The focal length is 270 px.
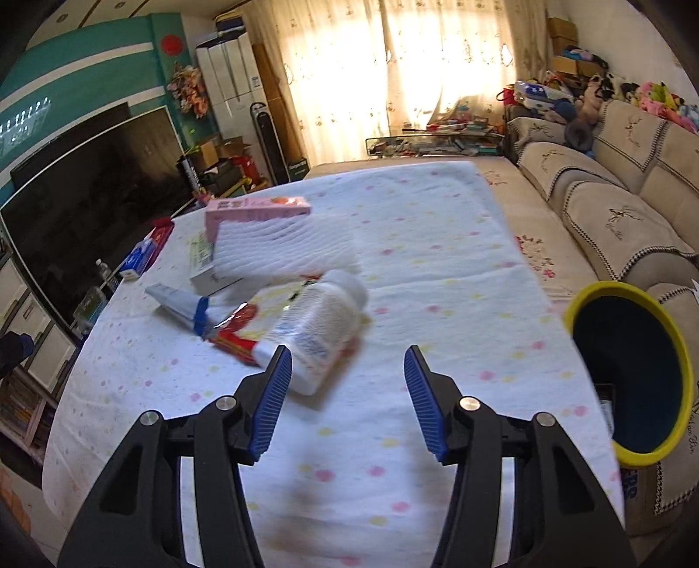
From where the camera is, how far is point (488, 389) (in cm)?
14.6

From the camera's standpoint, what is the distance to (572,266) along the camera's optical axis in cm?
84.1

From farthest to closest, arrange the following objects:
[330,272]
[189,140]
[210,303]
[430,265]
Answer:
[189,140] → [210,303] → [430,265] → [330,272]

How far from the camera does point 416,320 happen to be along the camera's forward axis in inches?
7.82

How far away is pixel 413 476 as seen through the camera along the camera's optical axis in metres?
0.118

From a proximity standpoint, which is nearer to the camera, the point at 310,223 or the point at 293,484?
the point at 293,484

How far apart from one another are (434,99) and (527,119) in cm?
102.3

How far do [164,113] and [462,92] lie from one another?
102.18 inches

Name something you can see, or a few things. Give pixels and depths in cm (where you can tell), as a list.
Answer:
- spotted cloth (437,271): 23.3 cm
- bin (629,376)
- white bottle (326,328): 16.5 cm
- red wrapper (234,332): 20.6 cm

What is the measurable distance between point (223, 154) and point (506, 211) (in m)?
2.124

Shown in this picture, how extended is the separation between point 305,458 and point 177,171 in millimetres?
2205

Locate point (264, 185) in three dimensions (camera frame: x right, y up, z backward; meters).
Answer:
(-0.744, 0.904, -2.226)

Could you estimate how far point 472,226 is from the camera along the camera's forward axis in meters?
0.271

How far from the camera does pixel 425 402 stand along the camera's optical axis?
8.5cm

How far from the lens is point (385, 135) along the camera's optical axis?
2.401 m

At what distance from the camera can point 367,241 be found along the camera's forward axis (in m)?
0.286

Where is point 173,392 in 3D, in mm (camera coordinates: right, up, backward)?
(-152, -93, -186)

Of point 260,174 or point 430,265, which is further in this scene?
point 260,174
